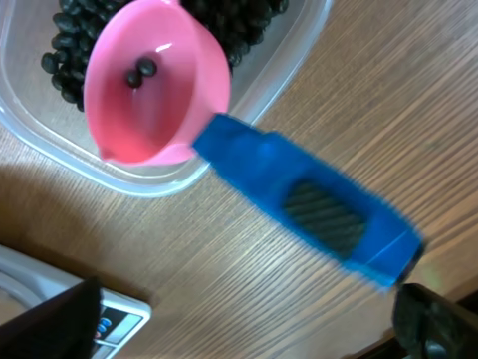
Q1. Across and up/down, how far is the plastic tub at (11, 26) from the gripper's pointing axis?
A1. left by 10.5 centimetres; up by 7.4 centimetres

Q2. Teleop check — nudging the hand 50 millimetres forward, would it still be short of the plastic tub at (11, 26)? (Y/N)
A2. Y

